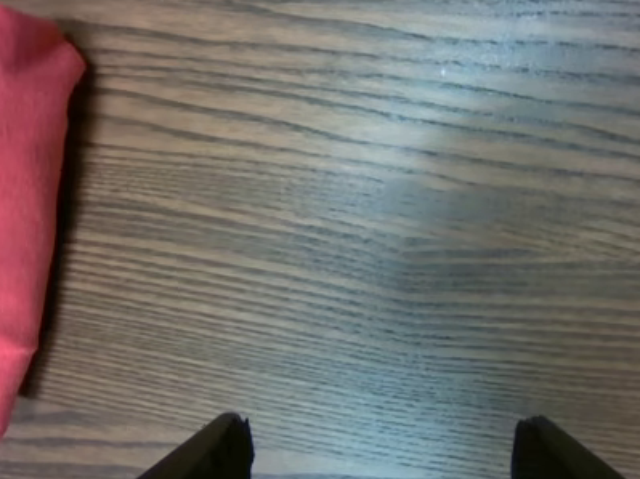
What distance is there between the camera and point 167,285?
0.676 ft

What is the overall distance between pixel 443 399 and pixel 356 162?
0.299 feet

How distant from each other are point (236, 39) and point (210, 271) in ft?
0.27

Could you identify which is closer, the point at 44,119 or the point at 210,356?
the point at 44,119

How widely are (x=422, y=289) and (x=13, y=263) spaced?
14.3cm

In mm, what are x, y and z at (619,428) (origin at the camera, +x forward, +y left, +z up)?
(169, -105, -66)

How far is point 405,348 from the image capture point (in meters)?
0.18

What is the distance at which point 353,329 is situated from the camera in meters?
0.19

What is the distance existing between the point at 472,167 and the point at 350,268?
55 millimetres

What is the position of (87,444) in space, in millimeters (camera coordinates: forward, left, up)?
(231, 98, -88)

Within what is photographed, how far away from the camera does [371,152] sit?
0.18 meters

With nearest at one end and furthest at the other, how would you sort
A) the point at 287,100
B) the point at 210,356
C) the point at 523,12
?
the point at 523,12
the point at 287,100
the point at 210,356

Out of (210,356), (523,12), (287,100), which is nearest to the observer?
(523,12)

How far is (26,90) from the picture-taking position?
0.587ft

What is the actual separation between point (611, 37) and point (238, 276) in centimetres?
14.8

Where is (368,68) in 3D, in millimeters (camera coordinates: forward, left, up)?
(171, -16, 56)

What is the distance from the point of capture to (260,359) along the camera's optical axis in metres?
0.20

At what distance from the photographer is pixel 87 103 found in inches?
7.90

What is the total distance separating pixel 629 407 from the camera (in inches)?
6.57

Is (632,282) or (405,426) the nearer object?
(632,282)

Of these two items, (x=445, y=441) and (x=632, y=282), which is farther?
(x=445, y=441)

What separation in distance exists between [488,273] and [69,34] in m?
0.17

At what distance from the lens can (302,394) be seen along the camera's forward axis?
200 mm
